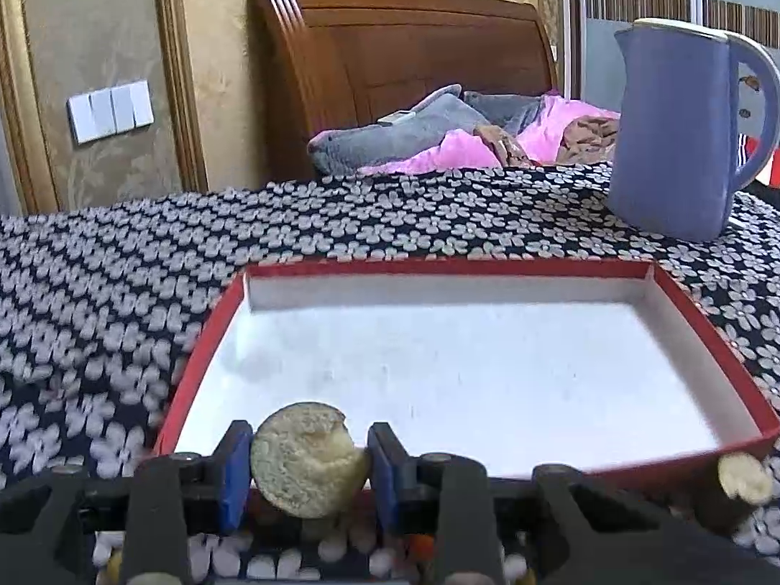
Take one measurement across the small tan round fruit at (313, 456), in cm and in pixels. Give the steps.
Physical size ≈ 2.7 cm
Edges: (259, 490), (349, 435)
Apparent size = √((349 - 259)² + (490 - 435)²) = 105 px
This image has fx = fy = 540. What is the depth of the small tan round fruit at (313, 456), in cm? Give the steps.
Distance from the camera = focal length · physical size / apparent size = 540 · 2.7 / 105 = 13.9 cm
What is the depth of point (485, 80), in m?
1.783
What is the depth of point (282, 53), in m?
1.140
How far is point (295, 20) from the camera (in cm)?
114.0
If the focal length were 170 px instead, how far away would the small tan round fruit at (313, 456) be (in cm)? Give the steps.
Distance from the camera = focal length · physical size / apparent size = 170 · 2.7 / 105 = 4.4 cm
